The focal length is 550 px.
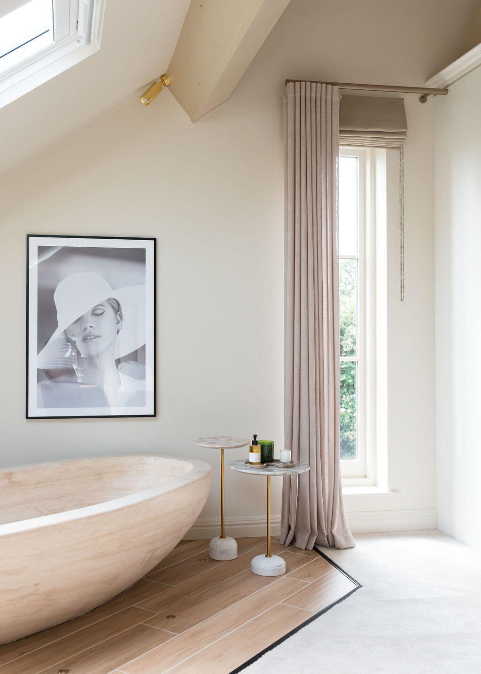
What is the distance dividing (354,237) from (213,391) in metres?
1.48

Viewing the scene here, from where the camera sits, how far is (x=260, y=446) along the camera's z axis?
2998 mm

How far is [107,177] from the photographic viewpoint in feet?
11.0

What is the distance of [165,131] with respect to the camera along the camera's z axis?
344 centimetres

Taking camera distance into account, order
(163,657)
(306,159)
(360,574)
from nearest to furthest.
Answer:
(163,657) < (360,574) < (306,159)

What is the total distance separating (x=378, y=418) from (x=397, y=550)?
0.88 metres

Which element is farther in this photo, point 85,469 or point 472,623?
point 85,469

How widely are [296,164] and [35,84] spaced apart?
1.55 metres

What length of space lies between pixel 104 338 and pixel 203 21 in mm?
1785

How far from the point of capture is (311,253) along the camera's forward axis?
11.1 feet

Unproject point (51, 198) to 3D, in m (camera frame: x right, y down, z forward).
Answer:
(-1.12, -0.82, 3.28)

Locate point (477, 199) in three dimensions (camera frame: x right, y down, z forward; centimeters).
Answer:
(143, -82, 333)

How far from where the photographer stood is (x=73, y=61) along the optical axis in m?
2.58

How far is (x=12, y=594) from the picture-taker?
1884 mm

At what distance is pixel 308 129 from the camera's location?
3.42 metres

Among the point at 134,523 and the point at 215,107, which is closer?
the point at 134,523

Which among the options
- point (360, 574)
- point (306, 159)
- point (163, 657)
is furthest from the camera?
point (306, 159)

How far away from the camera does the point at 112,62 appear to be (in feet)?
9.22

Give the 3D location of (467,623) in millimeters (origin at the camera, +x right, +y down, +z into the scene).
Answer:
(967, 1220, 2357)

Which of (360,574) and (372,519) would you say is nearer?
(360,574)

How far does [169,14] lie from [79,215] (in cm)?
121

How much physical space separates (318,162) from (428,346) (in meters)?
1.42

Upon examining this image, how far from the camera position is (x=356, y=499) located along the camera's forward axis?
360 centimetres
